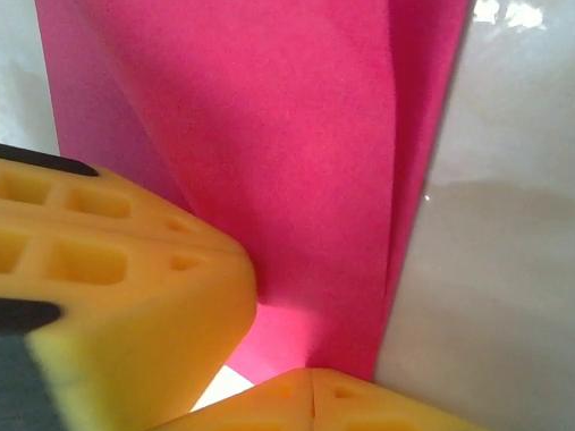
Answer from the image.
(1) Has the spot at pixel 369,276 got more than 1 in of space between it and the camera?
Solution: Yes.
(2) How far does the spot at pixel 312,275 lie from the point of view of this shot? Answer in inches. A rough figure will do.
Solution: About 3 in.
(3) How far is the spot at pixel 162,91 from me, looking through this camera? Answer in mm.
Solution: About 90 mm.
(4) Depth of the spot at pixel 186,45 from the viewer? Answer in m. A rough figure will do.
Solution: About 0.08 m.
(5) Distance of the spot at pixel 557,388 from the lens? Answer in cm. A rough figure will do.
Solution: About 6 cm.
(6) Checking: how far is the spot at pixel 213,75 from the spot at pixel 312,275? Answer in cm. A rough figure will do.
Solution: About 4 cm.
